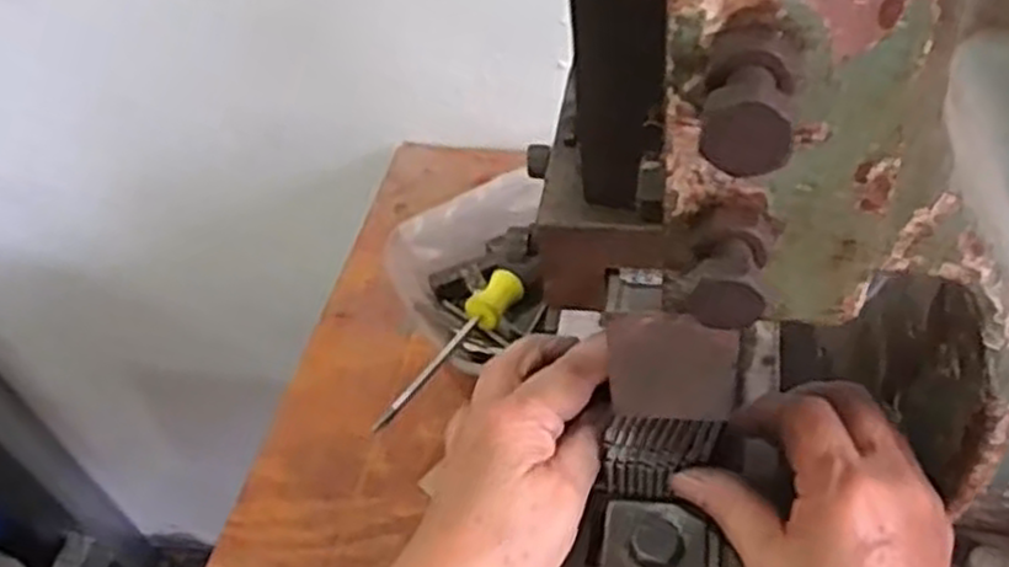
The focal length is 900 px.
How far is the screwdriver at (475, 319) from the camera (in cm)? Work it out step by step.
Edges: (518, 274), (374, 431)
Physical span across the view ≈ 11.6 cm
Span in pixels = √((518 - 374)² + (431 - 274)²) = 213 px
Depth = focal length × physical span / span in pixels = 900 × 11.6 / 213 = 49.0 cm
